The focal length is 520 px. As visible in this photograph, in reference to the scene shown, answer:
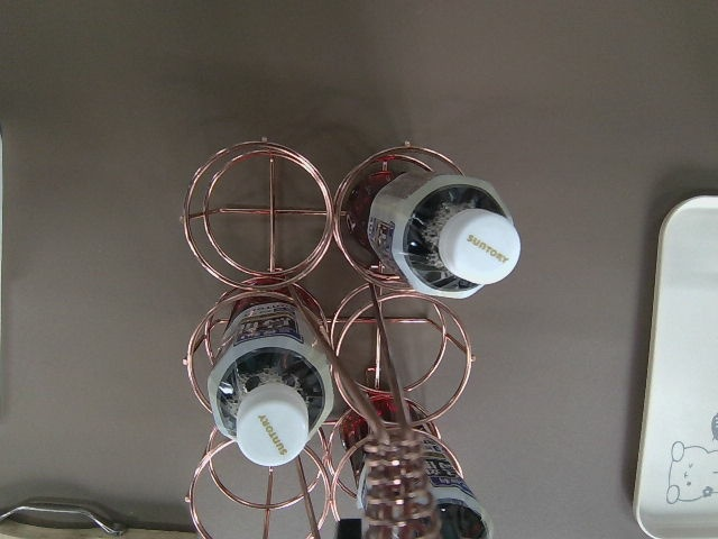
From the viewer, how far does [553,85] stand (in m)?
0.421

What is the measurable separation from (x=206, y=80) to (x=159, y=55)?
0.039 metres

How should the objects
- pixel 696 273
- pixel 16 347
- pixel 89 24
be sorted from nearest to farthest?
pixel 89 24 → pixel 16 347 → pixel 696 273

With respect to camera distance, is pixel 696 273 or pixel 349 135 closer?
pixel 349 135

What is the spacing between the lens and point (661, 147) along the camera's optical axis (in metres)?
0.433

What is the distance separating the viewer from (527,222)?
17.08 inches

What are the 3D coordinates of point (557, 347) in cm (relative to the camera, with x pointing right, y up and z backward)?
(17.0, -6.5, -45.0)

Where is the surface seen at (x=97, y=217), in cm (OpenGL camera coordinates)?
(-20.7, 4.4, -41.1)

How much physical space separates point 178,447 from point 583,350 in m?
0.355

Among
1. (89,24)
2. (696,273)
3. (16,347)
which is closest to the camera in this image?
(89,24)

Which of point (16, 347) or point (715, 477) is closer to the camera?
point (16, 347)

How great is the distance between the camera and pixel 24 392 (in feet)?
1.390

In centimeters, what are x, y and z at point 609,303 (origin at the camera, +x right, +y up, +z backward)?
(21.5, -2.7, -44.8)

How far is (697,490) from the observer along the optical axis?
0.475 m

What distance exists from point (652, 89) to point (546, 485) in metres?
0.350

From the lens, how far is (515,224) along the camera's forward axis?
0.433 m

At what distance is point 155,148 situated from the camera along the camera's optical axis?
16.02 inches

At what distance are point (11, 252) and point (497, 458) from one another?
1.434 feet

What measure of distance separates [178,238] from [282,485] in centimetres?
22.7

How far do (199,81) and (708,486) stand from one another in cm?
56.7

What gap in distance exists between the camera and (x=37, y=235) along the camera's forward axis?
16.11 inches

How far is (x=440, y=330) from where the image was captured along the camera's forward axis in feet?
1.448
